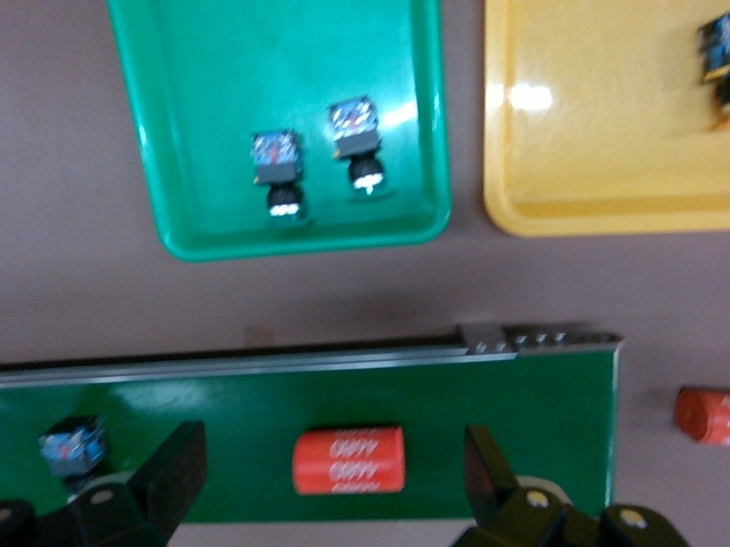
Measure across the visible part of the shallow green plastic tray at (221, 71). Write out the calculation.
Actual size ≈ 24.9 cm
Edge pixels: (137, 131), (444, 113)
Apparent size = √((444 - 137)² + (131 - 113)²) = 308 px
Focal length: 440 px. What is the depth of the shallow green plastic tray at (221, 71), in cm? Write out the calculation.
Depth = focal length · actual size / apparent size = 440 · 24.9 / 308 = 35.6 cm
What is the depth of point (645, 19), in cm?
32.6
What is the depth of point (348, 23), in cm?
34.6
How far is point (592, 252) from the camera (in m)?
0.377
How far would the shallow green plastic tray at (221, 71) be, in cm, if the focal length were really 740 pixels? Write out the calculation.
Depth = focal length · actual size / apparent size = 740 · 24.9 / 308 = 59.8 cm
